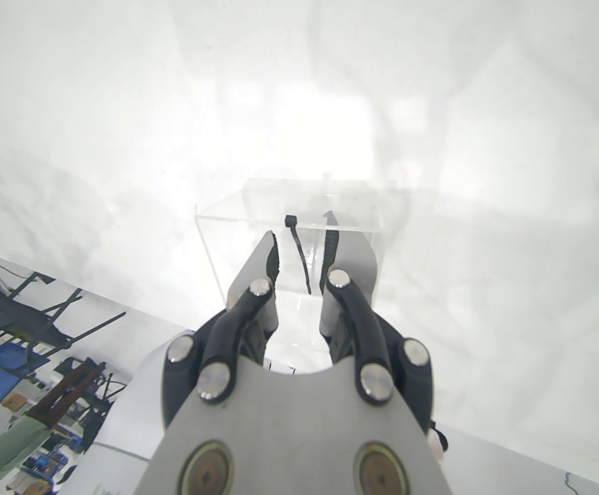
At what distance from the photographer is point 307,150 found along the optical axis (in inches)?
4.54

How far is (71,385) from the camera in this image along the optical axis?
11.265 feet

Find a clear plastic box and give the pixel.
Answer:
[223, 235]

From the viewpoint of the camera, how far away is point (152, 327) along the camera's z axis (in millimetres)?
1986

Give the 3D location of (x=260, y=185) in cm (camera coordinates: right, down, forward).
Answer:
(-2.7, -3.2, 13.4)

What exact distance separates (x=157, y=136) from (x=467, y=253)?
20.4 cm

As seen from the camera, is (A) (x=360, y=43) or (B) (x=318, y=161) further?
(B) (x=318, y=161)

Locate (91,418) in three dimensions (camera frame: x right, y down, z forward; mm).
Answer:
(-3366, 2880, 3248)

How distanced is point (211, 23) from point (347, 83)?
7.0 cm

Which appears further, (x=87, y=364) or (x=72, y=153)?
(x=87, y=364)

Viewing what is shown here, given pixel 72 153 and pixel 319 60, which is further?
pixel 72 153

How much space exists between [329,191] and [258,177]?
0.045 meters

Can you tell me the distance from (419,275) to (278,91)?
5.28 inches

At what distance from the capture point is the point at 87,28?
113mm

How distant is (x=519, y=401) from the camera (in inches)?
6.63

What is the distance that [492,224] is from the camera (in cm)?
10.9

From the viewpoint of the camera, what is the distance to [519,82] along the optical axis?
0.081m

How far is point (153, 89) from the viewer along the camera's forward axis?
4.77 inches
